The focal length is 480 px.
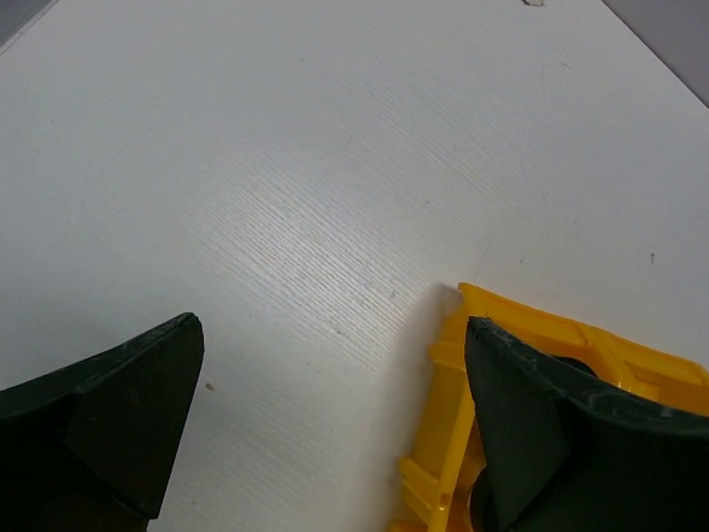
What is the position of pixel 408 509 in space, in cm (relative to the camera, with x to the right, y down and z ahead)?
(4.1, 18.8, 36.1)

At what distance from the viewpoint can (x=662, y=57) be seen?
0.466 metres

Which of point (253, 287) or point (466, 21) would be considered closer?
point (253, 287)

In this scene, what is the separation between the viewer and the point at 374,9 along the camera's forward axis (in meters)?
0.393

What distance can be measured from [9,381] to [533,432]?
1.109ft

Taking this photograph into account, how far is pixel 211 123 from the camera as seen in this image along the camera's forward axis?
35.1 centimetres

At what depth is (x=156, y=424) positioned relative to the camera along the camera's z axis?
113 millimetres

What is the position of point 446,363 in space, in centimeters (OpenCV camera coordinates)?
(6.5, 6.9, 33.3)

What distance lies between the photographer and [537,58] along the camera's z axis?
16.96 inches

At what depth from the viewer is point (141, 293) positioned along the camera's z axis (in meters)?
0.328

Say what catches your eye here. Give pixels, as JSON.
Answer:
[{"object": "tray", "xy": [539, 340]}]

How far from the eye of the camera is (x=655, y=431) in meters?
0.060

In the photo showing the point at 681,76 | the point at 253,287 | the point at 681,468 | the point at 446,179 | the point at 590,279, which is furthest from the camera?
the point at 681,76

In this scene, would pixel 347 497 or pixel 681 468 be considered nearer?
pixel 681 468

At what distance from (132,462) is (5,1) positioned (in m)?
0.377

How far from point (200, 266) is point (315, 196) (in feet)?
0.330

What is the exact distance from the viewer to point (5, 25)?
0.326 metres

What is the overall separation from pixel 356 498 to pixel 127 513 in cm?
28.7
